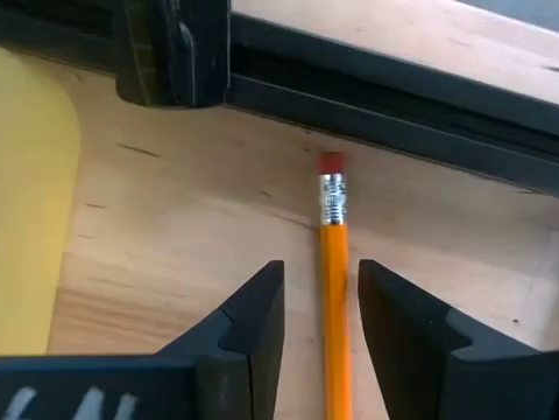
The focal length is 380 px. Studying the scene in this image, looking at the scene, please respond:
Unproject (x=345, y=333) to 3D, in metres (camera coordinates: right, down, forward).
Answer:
(0.020, 0.038, 0.115)

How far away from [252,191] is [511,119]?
69 mm

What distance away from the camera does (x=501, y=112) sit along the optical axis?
0.290 feet

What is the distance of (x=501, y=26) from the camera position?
3.89 inches

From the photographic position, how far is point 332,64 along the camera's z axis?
8.7cm

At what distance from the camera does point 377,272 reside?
0.09 meters

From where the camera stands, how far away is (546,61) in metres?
0.10

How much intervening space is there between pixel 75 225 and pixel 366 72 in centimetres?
9.2

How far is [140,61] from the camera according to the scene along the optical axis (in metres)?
0.07

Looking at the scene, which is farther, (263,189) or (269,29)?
(263,189)

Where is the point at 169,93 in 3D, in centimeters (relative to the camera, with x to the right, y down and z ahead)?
(-2.2, -2.4, 7.8)

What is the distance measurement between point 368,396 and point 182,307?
0.07 metres

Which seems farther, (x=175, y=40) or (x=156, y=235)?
(x=156, y=235)

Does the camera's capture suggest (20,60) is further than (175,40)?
Yes

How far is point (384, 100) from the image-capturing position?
9.1cm

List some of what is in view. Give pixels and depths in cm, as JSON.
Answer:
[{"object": "black frame rail", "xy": [400, 111], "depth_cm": 9.1}, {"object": "orange pencil", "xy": [332, 291], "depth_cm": 11.2}]

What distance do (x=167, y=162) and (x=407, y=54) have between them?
73mm

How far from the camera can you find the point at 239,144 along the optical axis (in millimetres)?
108
